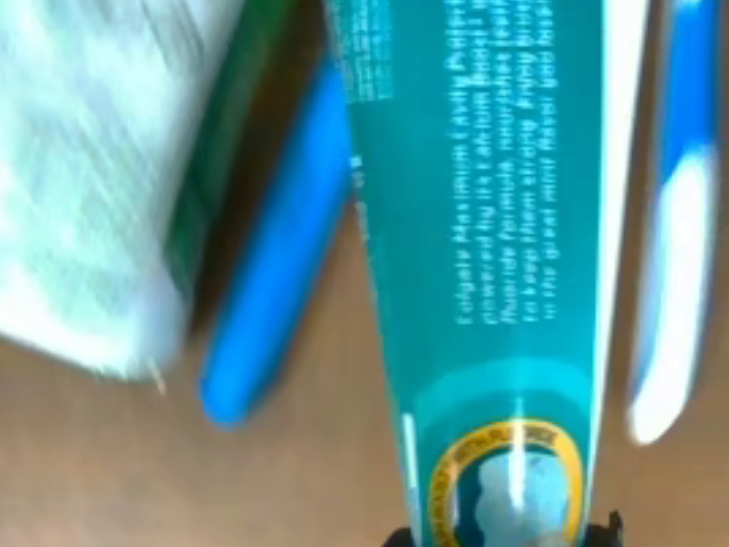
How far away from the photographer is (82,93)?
6.07 inches

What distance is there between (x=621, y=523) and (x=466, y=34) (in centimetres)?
13.1

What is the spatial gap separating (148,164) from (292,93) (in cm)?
3.7

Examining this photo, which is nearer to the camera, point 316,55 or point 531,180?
point 531,180

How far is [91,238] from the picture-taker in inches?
6.15

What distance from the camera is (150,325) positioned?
16.1cm

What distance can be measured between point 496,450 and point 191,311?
123 millimetres

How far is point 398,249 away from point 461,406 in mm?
14

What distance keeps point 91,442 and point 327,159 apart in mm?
79

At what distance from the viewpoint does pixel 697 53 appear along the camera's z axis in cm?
15.6

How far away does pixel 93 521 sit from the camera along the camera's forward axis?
0.192 m

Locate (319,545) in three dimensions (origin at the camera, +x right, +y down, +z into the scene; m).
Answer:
(-0.008, 0.054, 0.181)

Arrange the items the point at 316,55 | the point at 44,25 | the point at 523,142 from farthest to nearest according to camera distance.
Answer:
1. the point at 316,55
2. the point at 44,25
3. the point at 523,142

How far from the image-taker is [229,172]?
0.594 feet

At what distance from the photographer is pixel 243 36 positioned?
6.25 inches

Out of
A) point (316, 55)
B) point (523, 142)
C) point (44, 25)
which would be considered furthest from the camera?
point (316, 55)

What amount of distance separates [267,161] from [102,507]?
7.9cm

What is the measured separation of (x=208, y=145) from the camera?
0.528 feet

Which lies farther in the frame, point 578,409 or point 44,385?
point 44,385

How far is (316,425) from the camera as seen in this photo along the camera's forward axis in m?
0.181

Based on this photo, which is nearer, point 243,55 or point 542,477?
point 542,477

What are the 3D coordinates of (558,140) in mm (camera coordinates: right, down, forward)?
(14, -10, 63)

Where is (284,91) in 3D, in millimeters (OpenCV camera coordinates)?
(-15, -36, 179)
